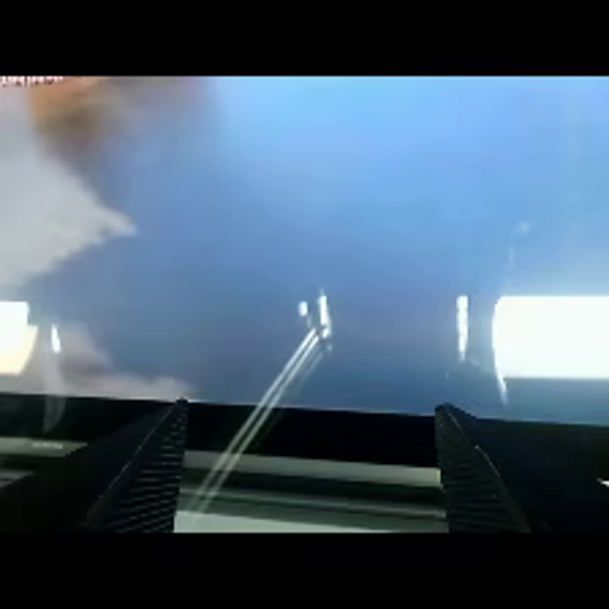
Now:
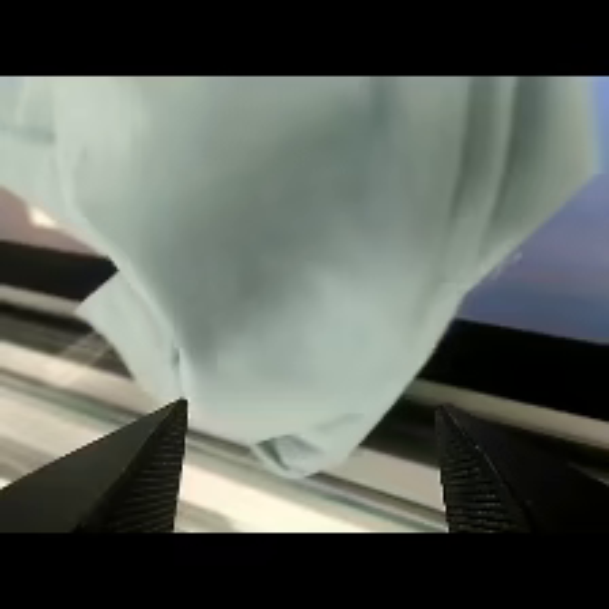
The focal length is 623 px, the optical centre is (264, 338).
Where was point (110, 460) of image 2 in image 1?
on the gripper
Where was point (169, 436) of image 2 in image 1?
on the gripper
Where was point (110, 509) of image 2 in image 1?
on the gripper
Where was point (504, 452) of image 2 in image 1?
on the gripper
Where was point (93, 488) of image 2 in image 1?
on the gripper
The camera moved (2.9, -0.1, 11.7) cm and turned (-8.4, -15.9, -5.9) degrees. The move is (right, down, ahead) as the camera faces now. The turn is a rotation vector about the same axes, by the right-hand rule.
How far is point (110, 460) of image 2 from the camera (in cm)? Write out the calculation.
Match in image 1: it moves with the camera, so can't triangulate
Depth by eye ≈ 13.3 cm
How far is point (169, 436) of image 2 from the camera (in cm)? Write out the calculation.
Match in image 1: it moves with the camera, so can't triangulate
Depth by eye ≈ 15.7 cm
